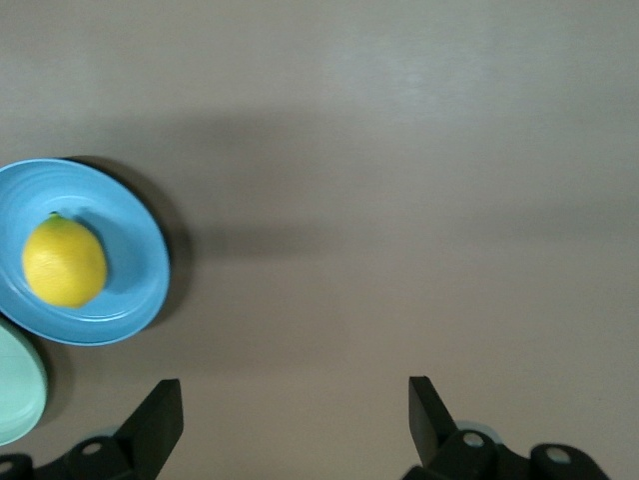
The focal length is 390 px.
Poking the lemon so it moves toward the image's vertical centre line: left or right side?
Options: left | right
left

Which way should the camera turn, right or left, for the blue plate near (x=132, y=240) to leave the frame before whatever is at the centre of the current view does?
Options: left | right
right

